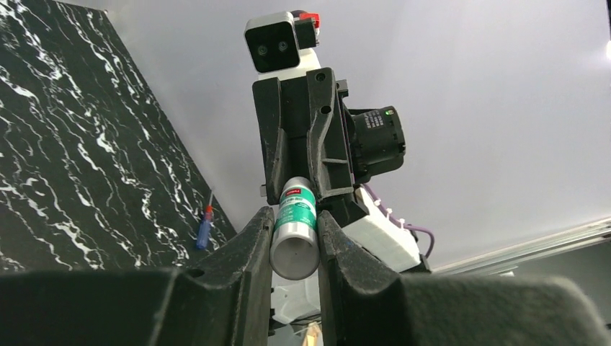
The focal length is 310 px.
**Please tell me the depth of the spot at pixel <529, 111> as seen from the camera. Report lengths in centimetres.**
69.9

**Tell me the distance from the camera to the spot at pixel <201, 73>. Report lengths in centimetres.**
79.3

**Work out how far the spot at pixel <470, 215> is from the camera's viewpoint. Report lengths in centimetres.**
81.5

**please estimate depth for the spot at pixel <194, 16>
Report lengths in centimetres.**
75.3

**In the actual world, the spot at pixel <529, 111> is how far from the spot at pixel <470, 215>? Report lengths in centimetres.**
28.6

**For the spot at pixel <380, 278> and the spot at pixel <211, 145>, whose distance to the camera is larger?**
spot at pixel <211, 145>

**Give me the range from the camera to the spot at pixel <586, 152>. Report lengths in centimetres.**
71.7

